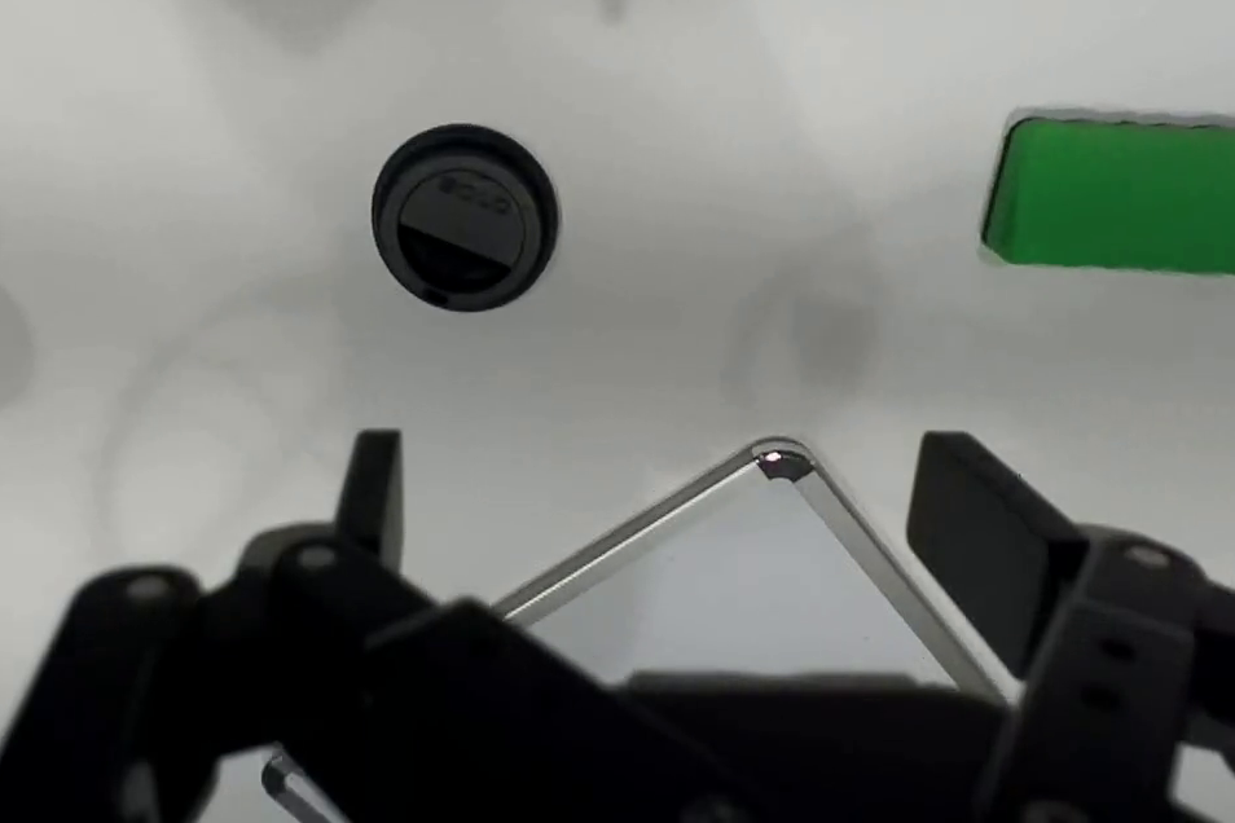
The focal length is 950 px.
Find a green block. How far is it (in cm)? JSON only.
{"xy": [1141, 194], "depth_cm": 37.4}
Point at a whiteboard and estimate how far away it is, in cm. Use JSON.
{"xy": [741, 590], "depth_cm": 48.0}
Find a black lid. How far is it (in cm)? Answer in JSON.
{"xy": [464, 216], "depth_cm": 40.4}
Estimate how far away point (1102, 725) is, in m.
0.081
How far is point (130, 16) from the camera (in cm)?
38.3
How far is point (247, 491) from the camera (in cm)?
47.5
